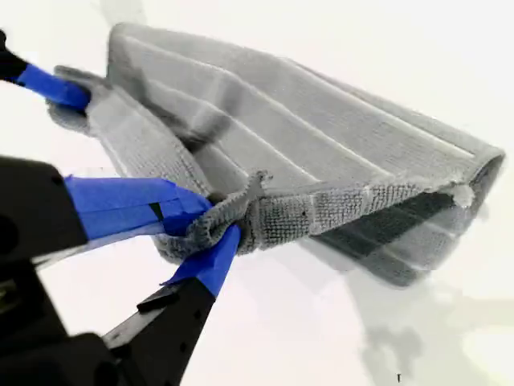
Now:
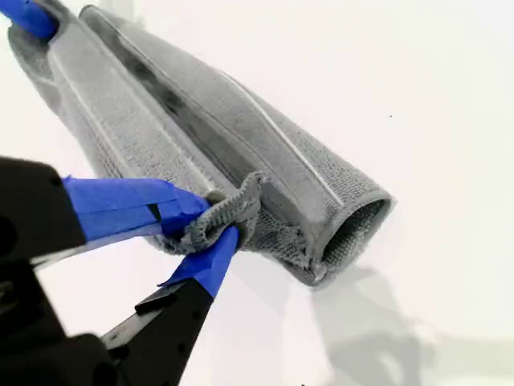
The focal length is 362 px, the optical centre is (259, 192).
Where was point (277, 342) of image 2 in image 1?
[365, 340]
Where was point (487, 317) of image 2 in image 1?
out of view
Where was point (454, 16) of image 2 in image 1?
out of view
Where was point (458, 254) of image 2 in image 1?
out of view
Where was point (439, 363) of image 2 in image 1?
out of view
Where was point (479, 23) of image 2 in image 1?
out of view
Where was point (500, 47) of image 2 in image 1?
out of view
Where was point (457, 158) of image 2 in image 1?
out of view
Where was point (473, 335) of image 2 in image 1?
out of view
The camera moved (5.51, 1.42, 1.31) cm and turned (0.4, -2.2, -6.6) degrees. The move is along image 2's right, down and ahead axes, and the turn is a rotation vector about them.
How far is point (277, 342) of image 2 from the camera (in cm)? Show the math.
Match in image 1: (365, 340)
Lens distortion: small
Corrected for the turn = (365, 340) rotated by (-0.4, 2.2, 6.6) degrees = (362, 357)
Shift in x = 362 − 277 = 85 px
Pixels from centre = 362 − 259 = 103 px
Depth = (focal length × move right − pixels from centre × move ahead) ÷ shift = (362 × 5.51 − 103 × 1.31) ÷ 85 = (1994.62 − 134.93) ÷ 85 = 1859.69 ÷ 85 = 21.9 cm
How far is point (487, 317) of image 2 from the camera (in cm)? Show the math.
Match in image 1: out of view, so can't triangulate
Depth by eye ≈ 15.2 cm
